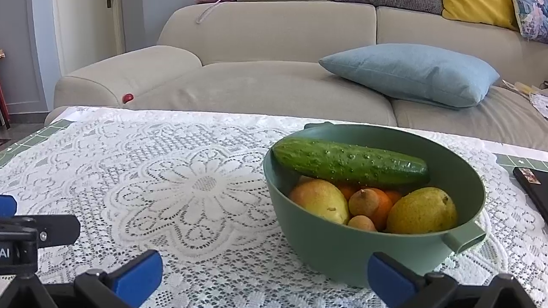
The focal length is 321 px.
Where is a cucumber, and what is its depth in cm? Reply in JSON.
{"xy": [349, 164], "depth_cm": 28.2}
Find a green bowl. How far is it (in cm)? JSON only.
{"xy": [355, 253], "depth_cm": 19.8}
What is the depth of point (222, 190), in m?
0.383
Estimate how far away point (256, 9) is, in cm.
124.5
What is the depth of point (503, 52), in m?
1.000
